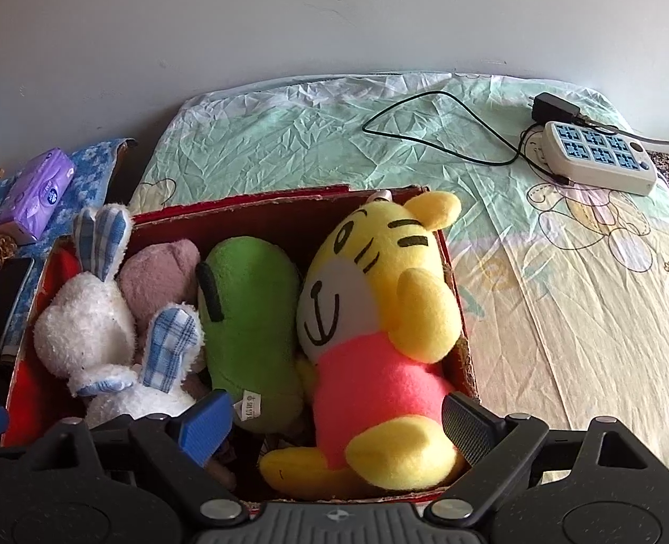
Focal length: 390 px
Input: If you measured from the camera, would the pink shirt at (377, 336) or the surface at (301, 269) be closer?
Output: the pink shirt at (377, 336)
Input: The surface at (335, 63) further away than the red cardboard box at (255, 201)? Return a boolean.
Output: true
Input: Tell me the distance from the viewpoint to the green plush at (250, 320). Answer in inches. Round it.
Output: approx. 9in
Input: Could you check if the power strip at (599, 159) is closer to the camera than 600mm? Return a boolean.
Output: true
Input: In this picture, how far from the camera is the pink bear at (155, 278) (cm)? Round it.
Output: approx. 25cm
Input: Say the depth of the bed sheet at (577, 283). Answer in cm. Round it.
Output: approx. 36cm
